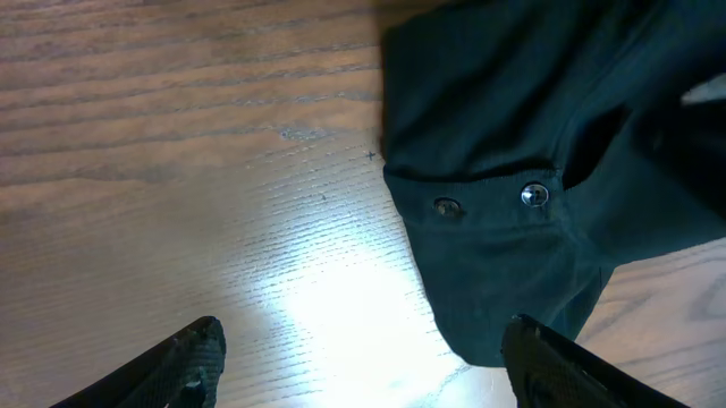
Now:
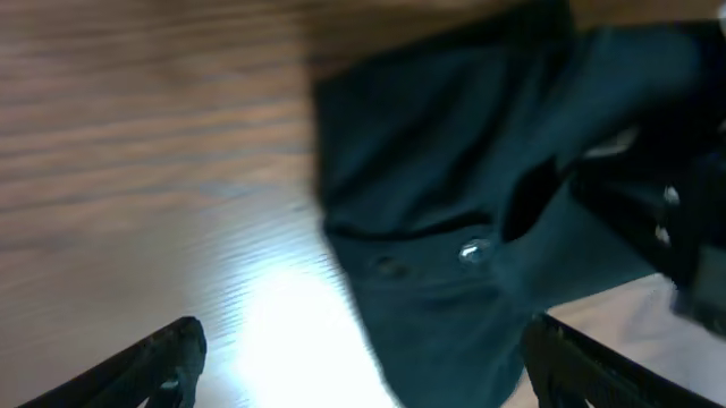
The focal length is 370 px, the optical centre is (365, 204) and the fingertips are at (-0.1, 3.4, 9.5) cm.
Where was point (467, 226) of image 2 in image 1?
[527, 170]
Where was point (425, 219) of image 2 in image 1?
[486, 162]
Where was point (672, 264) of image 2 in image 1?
out of view
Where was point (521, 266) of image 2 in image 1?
[585, 215]
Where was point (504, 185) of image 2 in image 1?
[568, 130]
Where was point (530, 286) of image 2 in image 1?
[595, 237]
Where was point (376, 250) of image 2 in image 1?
[433, 192]
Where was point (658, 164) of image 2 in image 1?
out of view
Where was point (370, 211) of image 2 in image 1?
[430, 154]
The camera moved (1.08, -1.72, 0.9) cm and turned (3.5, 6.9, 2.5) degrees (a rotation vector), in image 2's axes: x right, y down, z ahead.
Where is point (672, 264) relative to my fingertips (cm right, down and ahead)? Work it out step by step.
Match in image 1: out of view, so can't triangulate
Depth by eye ≈ 17.1 cm
Right of the camera ≈ 14.4 cm
Down from the camera ≈ 2.8 cm
From the fingertips = (right, down, depth) − fingertips = (14.4, 2.8, 17.1) − (-0.1, 3.4, 9.5) = (14.5, -0.6, 7.6) cm
Would closing now pinch that exact spot? no
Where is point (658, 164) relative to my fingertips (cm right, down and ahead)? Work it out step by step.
Match in image 1: out of view, so can't triangulate
Depth by eye ≈ 16.8 cm
Right of the camera ≈ 13.5 cm
Down from the camera ≈ -1.8 cm
From the fingertips = (right, down, depth) − fingertips = (13.5, -1.8, 16.8) − (-0.1, 3.4, 9.5) = (13.6, -5.2, 7.3) cm
Would closing now pinch that exact spot? no
